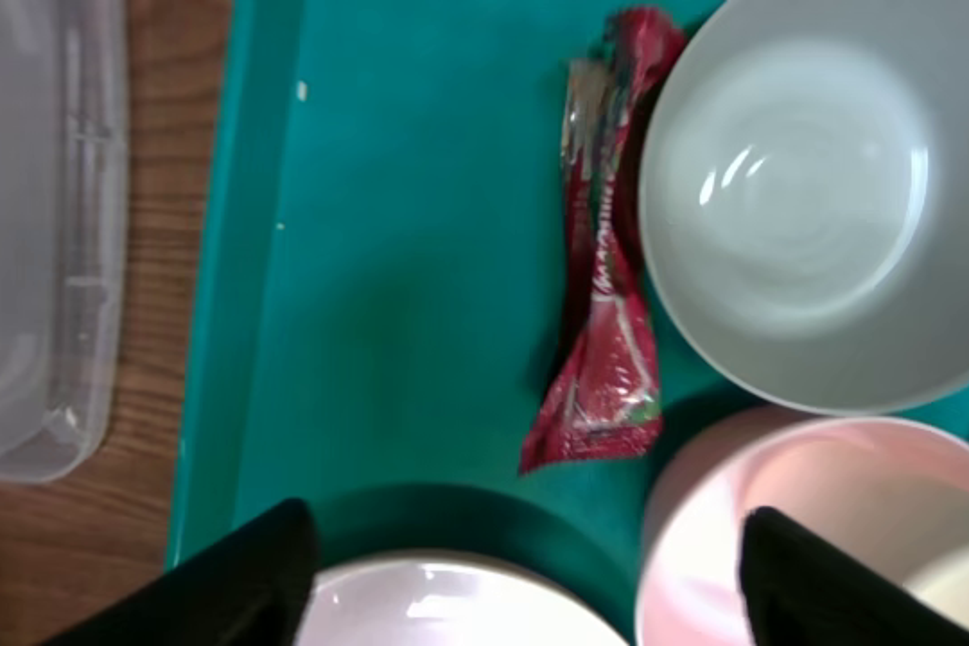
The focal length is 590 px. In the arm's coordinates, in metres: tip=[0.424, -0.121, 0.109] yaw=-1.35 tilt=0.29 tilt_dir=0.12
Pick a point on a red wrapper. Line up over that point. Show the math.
Red wrapper: pixel (598, 415)
Spot straight below the gripper: (518, 369)
Offset right in the image ≈ 0.025 m
Offset up in the image ≈ -0.010 m
Image right, in the arm's axes = (cos(yaw), sin(yaw)) = (cos(-1.35), sin(-1.35)) = (0.219, -0.976)
Image up, in the arm's axes = (-sin(yaw), cos(yaw)) = (0.976, 0.219)
Move = offset right × image right + offset up × image up = 0.025 × (0.219, -0.976) + (-0.010) × (0.976, 0.219) = (-0.004, -0.027) m
Target = tip + move = (0.424, -0.121) + (-0.004, -0.027) = (0.420, -0.148) m
Length of the move = √((-0.004)² + (-0.027)²) = 0.027 m
Lined up to begin with (within 0.02 m)? 0.027 ≥ 0.02, so no
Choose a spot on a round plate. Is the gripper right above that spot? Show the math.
Round plate: pixel (395, 600)
Spot straight below the gripper: (518, 369)
Offset right in the image ≈ -0.045 m
Offset up in the image ≈ -0.087 m
Image right, in the arm's axes = (cos(yaw), sin(yaw)) = (cos(-1.35), sin(-1.35)) = (0.219, -0.976)
Image up, in the arm's axes = (-sin(yaw), cos(yaw)) = (0.976, 0.219)
Move = offset right × image right + offset up × image up = -0.045 × (0.219, -0.976) + (-0.087) × (0.976, 0.219) = (-0.095, 0.025) m
Target = tip + move = (0.424, -0.121) + (-0.095, 0.025) = (0.329, -0.096) m
Length of the move = √((-0.095)² + 0.025²) = 0.098 m
Lined up (within 0.02 m)? 0.098 ≥ 0.02, so no
